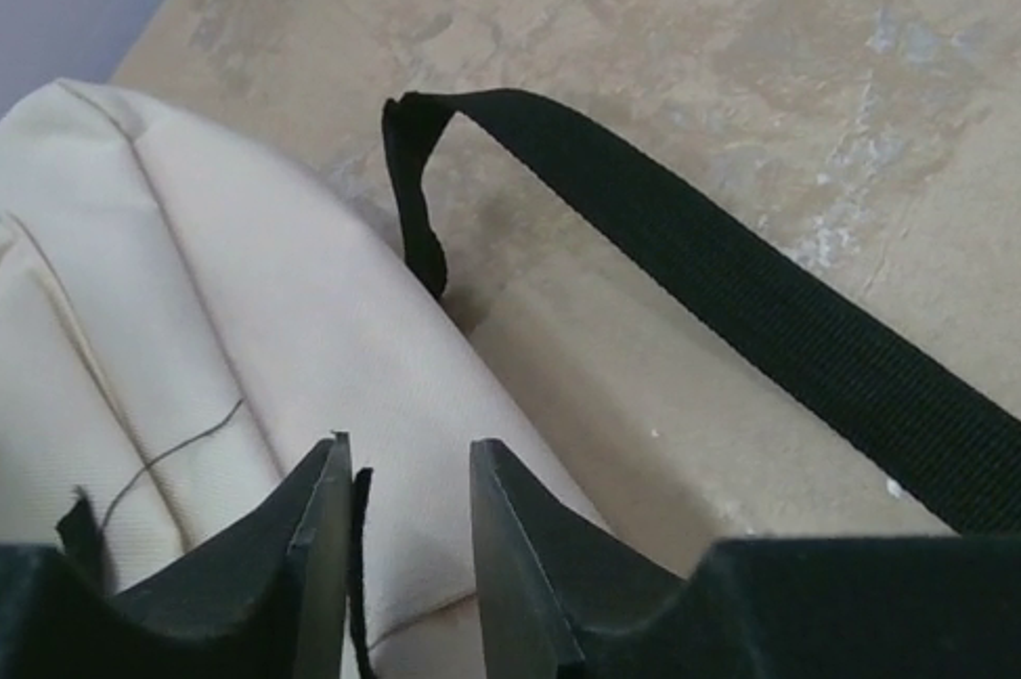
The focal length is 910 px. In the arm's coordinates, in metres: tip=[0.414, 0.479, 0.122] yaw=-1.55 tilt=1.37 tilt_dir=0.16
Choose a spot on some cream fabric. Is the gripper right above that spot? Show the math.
Cream fabric: at (151, 300)
Spot straight below the gripper: (661, 573)
Offset right in the image: about -0.082 m
Offset up in the image: about 0.059 m
Image right, in the arm's axes = (cos(yaw), sin(yaw)) = (cos(-1.55), sin(-1.55)) = (0.021, -1.000)
Image up, in the arm's axes = (-sin(yaw), cos(yaw)) = (1.000, 0.021)
Move = offset right * image right + offset up * image up = -0.082 * (0.021, -1.000) + 0.059 * (1.000, 0.021) = (0.057, 0.083) m
Goal = tip + move = (0.414, 0.479) + (0.057, 0.083) = (0.471, 0.562) m
Length of the move = sqrt(0.057^2 + 0.083^2) = 0.101 m
Lined up (within 0.02 m)? 0.101 >= 0.02, so no
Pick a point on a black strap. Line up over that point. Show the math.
Black strap: at (980, 468)
Spot straight below the gripper: (661, 573)
Offset right in the image: about 0.073 m
Offset up in the image: about 0.009 m
Image right, in the arm's axes = (cos(yaw), sin(yaw)) = (cos(-1.55), sin(-1.55)) = (0.021, -1.000)
Image up, in the arm's axes = (-sin(yaw), cos(yaw)) = (1.000, 0.021)
Move = offset right * image right + offset up * image up = 0.073 * (0.021, -1.000) + 0.009 * (1.000, 0.021) = (0.011, -0.073) m
Goal = tip + move = (0.414, 0.479) + (0.011, -0.073) = (0.425, 0.406) m
Length of the move = sqrt(0.011^2 + (-0.073)^2) = 0.074 m
Lined up already (within 0.02 m)? 0.074 >= 0.02, so no
